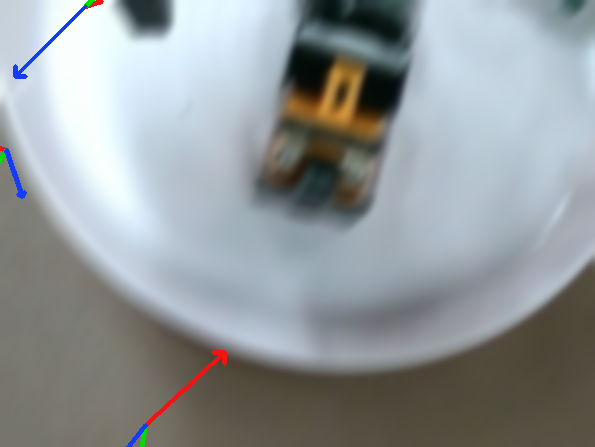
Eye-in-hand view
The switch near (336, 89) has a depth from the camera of 18.3 cm.
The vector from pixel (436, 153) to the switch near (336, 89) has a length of 4.5 cm.
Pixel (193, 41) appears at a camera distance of 21.3 cm.
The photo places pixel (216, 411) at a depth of 20.5 cm.
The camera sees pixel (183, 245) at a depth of 20.2 cm.
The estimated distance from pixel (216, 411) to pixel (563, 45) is 14.7 cm.
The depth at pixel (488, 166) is 21.4 cm.
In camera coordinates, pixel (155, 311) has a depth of 20.8 cm.
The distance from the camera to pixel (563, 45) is 22.2 cm.
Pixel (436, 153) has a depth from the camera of 21.4 cm.
